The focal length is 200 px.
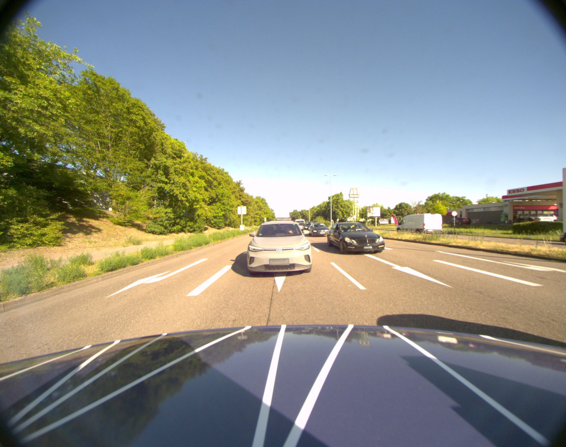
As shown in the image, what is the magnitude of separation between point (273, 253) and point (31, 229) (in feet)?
35.3

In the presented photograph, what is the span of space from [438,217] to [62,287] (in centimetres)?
2594

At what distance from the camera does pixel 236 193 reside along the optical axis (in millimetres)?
42201

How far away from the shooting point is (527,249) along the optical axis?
803 cm

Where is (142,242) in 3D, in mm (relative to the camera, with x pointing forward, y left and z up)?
(14042, 9991, -1178)

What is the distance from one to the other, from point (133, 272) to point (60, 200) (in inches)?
405

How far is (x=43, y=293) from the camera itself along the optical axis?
4.66m

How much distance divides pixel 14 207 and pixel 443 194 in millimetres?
85321

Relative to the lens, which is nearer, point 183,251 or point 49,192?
point 183,251

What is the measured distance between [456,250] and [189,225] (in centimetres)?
2241

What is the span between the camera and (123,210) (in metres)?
15.4

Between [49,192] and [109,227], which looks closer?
[49,192]

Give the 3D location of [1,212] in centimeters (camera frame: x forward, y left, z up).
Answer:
(810, 1154, 54)

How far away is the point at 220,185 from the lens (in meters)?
36.5

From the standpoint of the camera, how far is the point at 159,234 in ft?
56.6

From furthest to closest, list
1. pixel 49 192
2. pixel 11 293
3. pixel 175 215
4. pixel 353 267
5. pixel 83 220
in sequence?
pixel 175 215, pixel 83 220, pixel 49 192, pixel 353 267, pixel 11 293

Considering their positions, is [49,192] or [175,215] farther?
[175,215]

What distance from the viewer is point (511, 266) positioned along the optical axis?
6.63 m

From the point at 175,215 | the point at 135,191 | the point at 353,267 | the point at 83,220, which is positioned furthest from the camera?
the point at 135,191

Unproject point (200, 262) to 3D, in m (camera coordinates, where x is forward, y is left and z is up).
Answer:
(9.12, 3.85, -1.68)

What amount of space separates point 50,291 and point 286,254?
5822 millimetres

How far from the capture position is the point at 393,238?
15730 mm

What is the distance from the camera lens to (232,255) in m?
10.9
